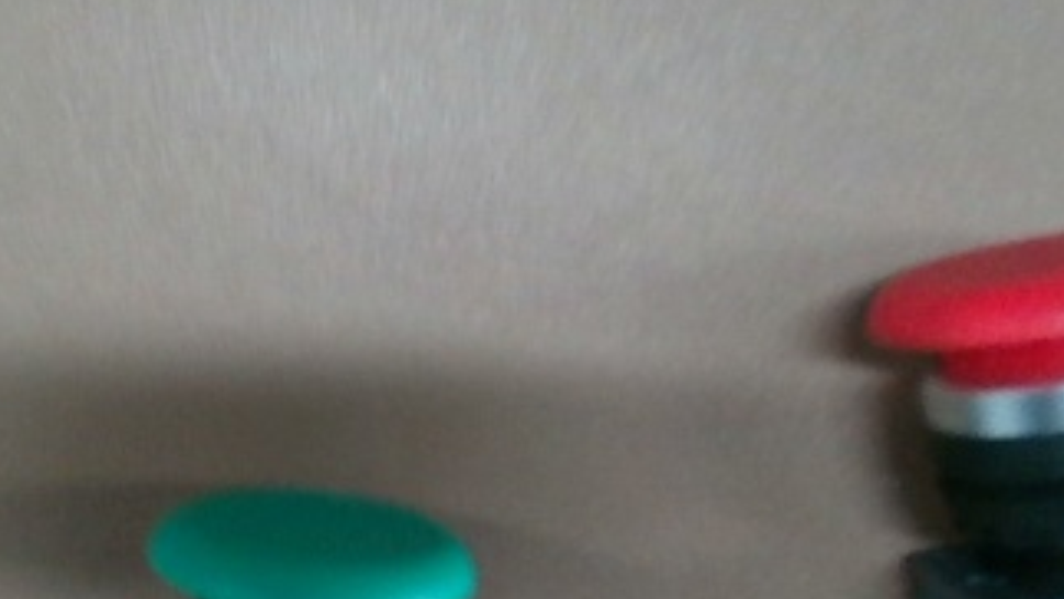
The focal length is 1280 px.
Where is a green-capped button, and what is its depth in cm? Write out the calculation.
Position in the image: (311, 577)
Opposite edges: (151, 566), (474, 586)
Apparent span = √((474 - 151)² + (586 - 566)²) = 324 px
Actual span ≈ 3.9 cm
Distance from the camera = focal length × actual span / apparent span = 1280 × 3.9 / 324 = 15.4 cm
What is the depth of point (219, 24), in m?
0.16
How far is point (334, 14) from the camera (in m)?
0.16
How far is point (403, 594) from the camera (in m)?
0.15
